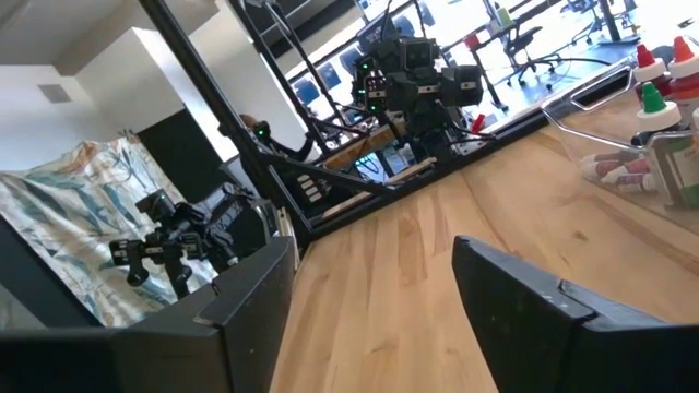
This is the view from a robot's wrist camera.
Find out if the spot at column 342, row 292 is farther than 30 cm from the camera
yes
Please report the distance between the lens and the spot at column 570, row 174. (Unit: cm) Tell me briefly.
47.6 cm from the camera.
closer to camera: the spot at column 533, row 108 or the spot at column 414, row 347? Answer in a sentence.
It looks like the spot at column 414, row 347 is nearer.
